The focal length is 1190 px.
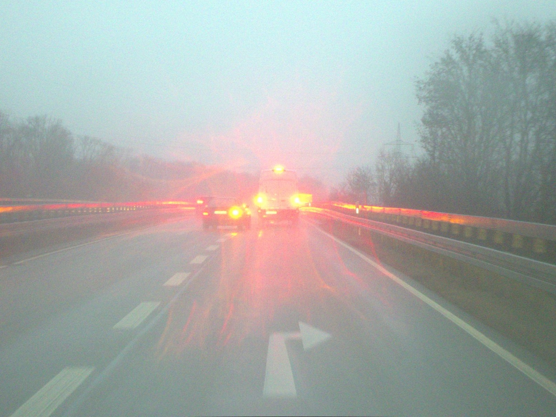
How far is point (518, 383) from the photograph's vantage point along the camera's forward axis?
9.36m

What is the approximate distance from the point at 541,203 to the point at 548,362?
897 inches

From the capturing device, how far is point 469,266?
75.5 ft

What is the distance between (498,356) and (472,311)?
3.87m

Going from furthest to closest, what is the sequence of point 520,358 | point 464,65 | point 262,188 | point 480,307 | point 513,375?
point 262,188, point 464,65, point 480,307, point 520,358, point 513,375

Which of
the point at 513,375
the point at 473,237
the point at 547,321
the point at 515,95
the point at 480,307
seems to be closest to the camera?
the point at 513,375

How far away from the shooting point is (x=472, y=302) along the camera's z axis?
52.1 ft

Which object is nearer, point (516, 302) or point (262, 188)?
point (516, 302)

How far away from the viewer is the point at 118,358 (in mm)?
10517

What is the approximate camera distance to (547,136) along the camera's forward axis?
117 ft

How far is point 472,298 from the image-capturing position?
1622 centimetres

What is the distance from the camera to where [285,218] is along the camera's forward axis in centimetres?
5631

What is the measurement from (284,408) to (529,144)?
28371 mm

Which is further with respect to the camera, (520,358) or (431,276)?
(431,276)

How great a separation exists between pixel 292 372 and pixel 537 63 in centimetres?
2283

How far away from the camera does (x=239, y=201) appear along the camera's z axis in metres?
49.0

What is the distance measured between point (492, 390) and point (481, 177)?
1295 inches

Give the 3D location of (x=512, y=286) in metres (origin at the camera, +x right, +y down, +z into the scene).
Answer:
(3.46, 1.15, 17.60)

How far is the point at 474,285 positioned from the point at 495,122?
82.4 ft

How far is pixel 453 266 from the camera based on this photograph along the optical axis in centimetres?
2305

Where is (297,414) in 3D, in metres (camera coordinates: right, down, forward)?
(0.13, 1.37, 7.97)

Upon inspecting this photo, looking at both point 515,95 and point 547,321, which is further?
point 515,95

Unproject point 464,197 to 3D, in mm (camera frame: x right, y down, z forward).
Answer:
(6664, -404, 42414)
